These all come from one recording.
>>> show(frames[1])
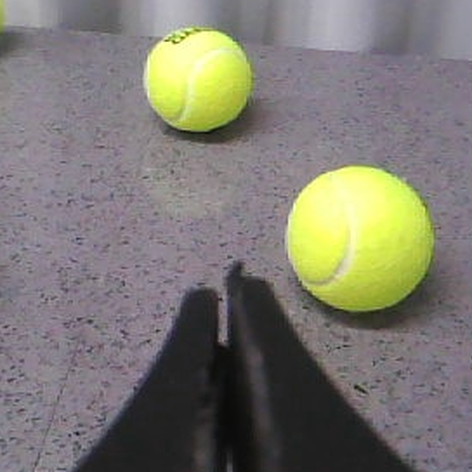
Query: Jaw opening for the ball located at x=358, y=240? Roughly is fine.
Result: ~7 centimetres
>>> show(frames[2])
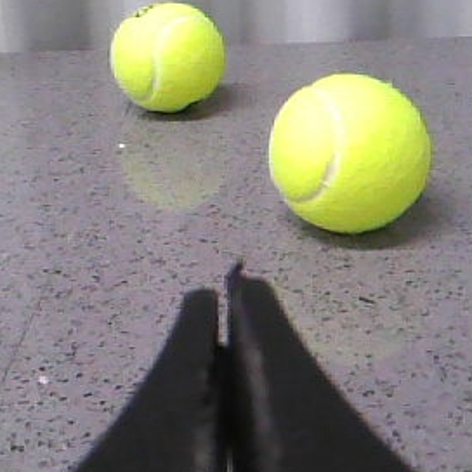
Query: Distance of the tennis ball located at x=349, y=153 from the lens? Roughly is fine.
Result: ~33 centimetres
